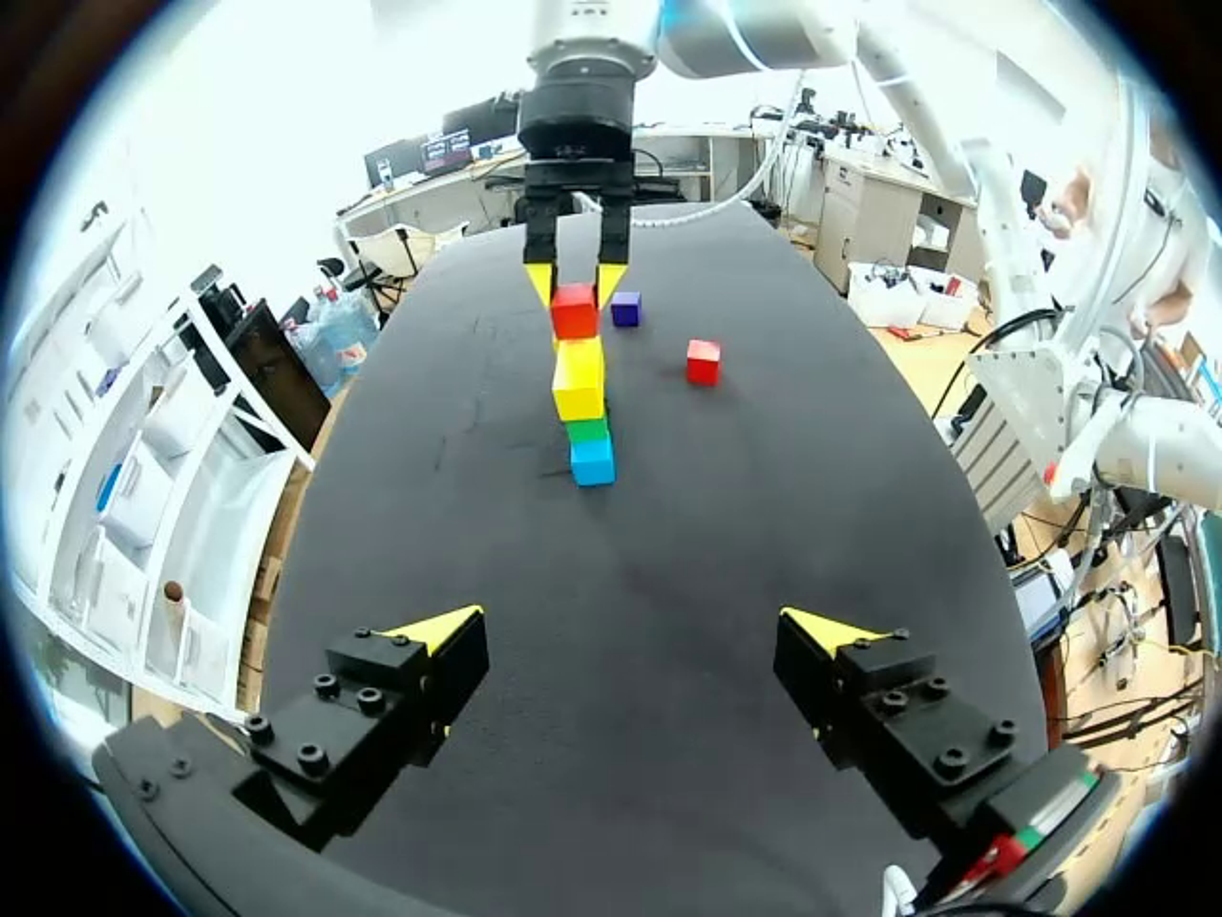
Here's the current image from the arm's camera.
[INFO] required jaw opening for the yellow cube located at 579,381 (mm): 34
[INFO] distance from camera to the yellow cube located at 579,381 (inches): 10.5
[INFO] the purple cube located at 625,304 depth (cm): 42.7
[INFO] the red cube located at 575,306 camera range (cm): 26.4
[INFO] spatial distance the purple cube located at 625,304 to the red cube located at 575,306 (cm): 18.0
